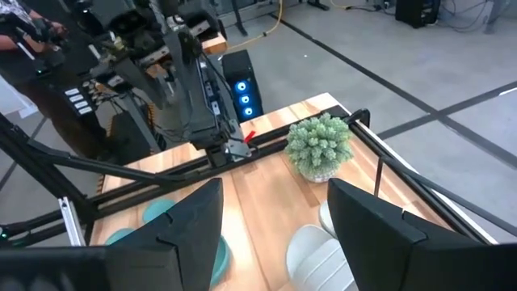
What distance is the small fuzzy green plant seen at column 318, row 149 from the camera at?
53.5 centimetres

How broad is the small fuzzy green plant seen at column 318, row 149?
14.0 centimetres

